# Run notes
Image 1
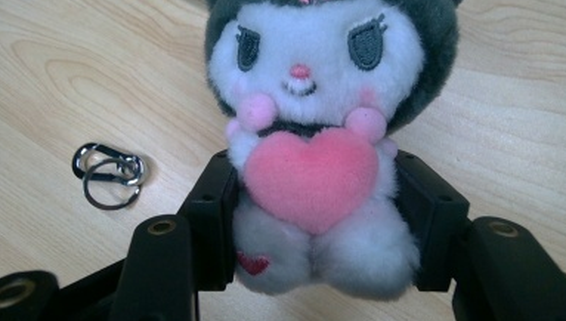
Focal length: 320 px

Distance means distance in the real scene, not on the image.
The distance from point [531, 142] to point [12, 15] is 325 millimeters.
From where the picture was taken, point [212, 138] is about 187 millimeters away.
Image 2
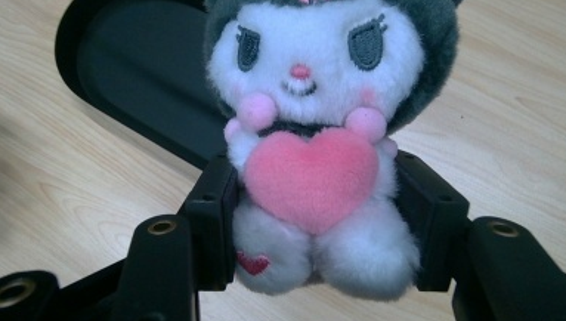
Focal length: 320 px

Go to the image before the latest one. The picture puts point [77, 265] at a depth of 192 millimeters.
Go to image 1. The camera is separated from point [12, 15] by 215 millimeters.
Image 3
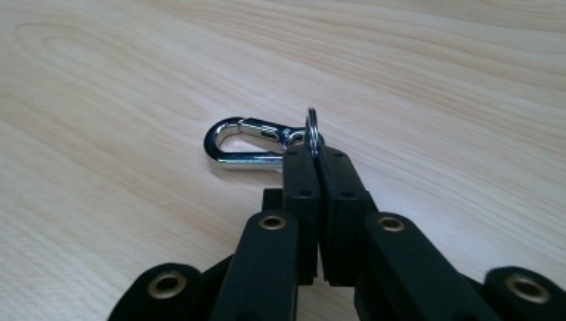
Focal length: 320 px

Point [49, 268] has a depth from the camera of 112 millimeters.
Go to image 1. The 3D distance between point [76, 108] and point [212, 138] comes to 92 millimeters.
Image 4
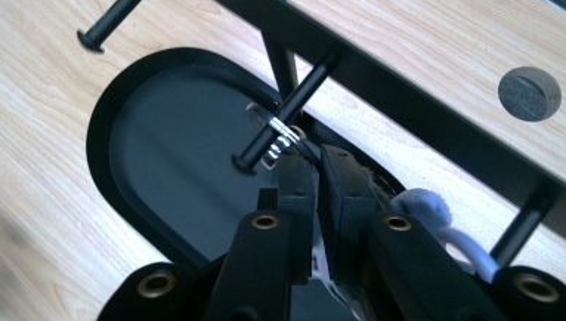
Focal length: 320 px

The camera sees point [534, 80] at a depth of 268 millimeters.
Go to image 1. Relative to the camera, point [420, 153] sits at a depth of 170 millimeters.
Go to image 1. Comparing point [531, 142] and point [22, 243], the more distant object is point [22, 243].
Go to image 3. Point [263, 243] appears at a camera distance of 64 millimeters.
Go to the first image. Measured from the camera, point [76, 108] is 202 millimeters away.
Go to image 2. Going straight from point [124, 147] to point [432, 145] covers 288 millimeters.
